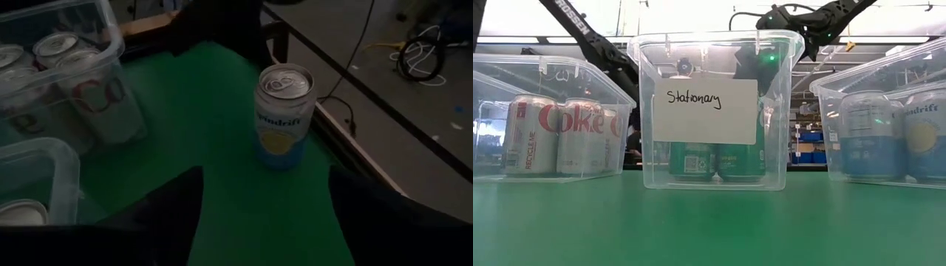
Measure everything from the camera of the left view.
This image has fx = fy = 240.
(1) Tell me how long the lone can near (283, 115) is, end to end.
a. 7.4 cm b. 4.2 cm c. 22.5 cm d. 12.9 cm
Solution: d.
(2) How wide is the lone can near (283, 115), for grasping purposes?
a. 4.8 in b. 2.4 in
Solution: b.
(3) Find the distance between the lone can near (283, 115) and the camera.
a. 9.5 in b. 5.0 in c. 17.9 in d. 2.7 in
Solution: a.
